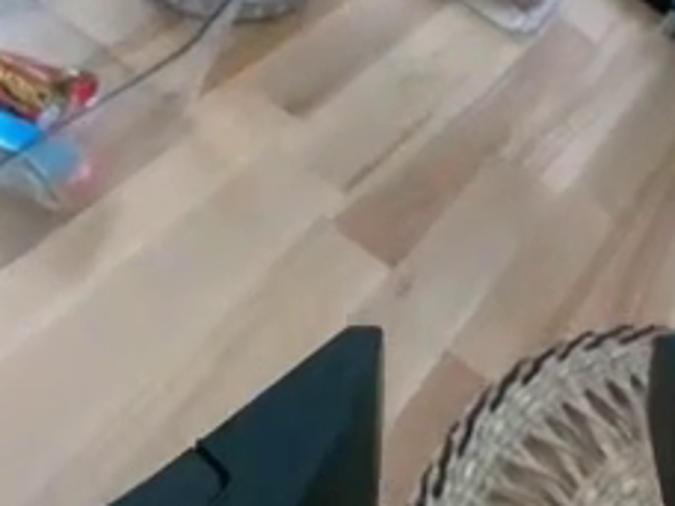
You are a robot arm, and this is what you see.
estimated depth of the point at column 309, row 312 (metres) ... 0.451
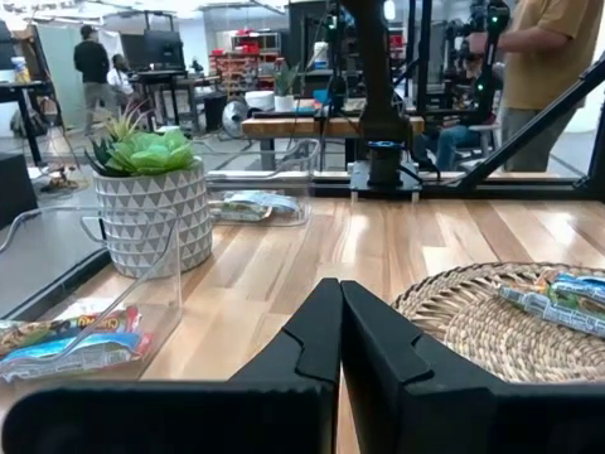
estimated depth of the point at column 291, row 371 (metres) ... 0.060
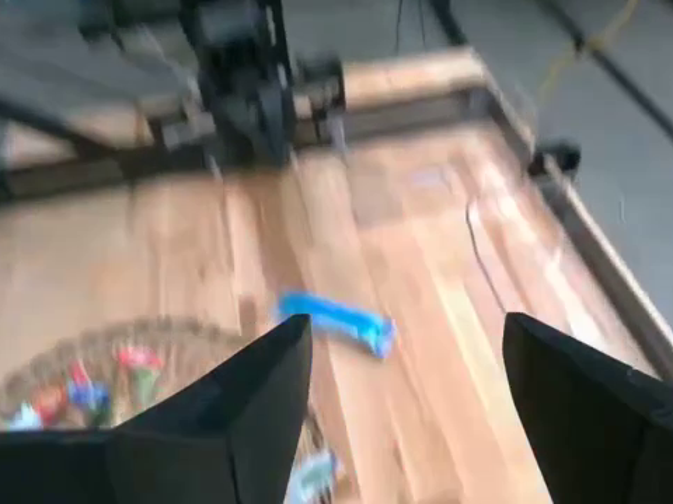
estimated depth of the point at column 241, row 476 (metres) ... 0.063
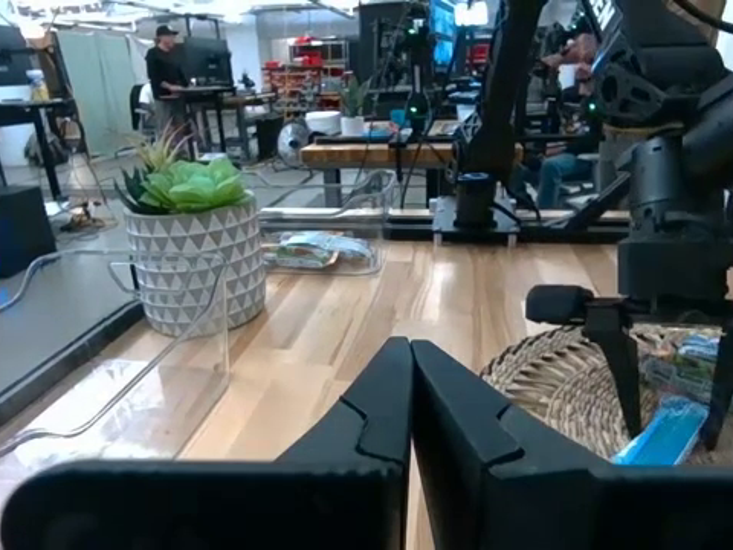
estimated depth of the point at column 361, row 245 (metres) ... 0.684
